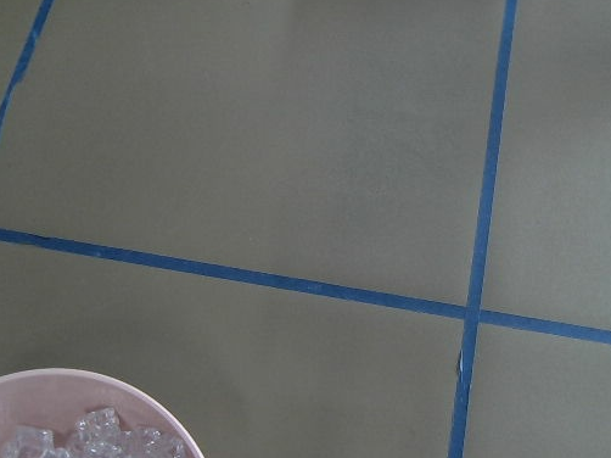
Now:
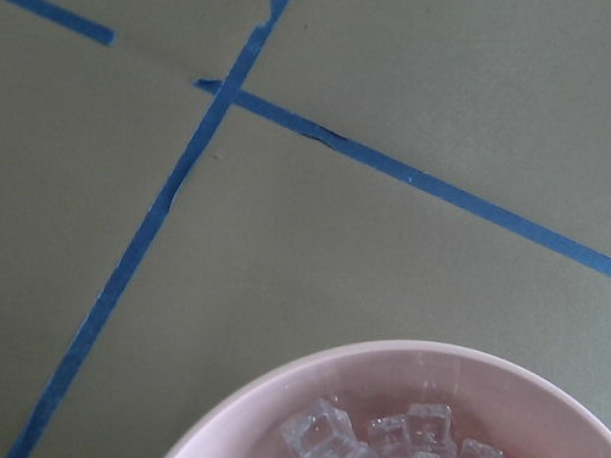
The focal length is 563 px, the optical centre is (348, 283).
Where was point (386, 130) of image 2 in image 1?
[77, 224]
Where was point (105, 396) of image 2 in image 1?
out of view
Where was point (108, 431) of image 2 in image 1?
out of view
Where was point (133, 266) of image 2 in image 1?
out of view
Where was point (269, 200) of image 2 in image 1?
[0, 295]
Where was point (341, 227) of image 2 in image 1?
[54, 300]
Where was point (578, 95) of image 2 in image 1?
[215, 160]
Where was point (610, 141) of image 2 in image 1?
[243, 187]
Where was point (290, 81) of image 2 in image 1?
[3, 207]
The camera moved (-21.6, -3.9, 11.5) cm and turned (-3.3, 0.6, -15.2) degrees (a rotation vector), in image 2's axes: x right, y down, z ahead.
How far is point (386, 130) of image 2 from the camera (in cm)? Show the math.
Same point in image 1: (77, 224)
Lens distortion: small
Without the rotation = (77, 224) rotated by (3.3, -0.6, 15.2) degrees = (96, 120)
Disparity in x = 96 - 386 = -290 px
Pixels from centre = 96 - 348 = -252 px
Depth = (focal length × move right - pixels from centre × move ahead) / disparity = (563 × (-21.6) - (-252) × 11.5) / (-290) = (-12160.8 - (-2898)) / (-290) = -9262.8 / (-290) = 31.9 cm
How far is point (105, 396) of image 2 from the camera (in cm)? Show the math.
Same point in image 1: out of view, so can't triangulate
Estimated depth ≈ 28.3 cm
